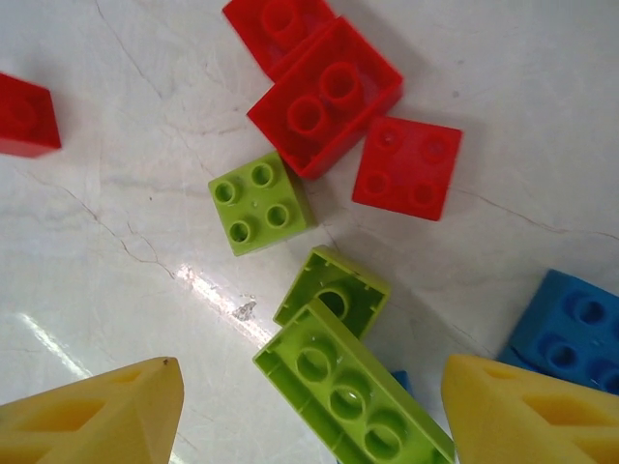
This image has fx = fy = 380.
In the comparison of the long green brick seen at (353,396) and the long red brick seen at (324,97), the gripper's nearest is the long green brick.
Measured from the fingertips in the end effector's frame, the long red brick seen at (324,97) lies 0.005 meters to the right, 0.056 meters up and 0.074 meters forward.
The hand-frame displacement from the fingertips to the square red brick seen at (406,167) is 0.033 meters to the right, 0.035 meters up and 0.059 meters forward.
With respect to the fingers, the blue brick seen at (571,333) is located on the right.
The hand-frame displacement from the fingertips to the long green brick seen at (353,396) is 0.015 meters to the right, 0.033 meters down and 0.022 meters forward.
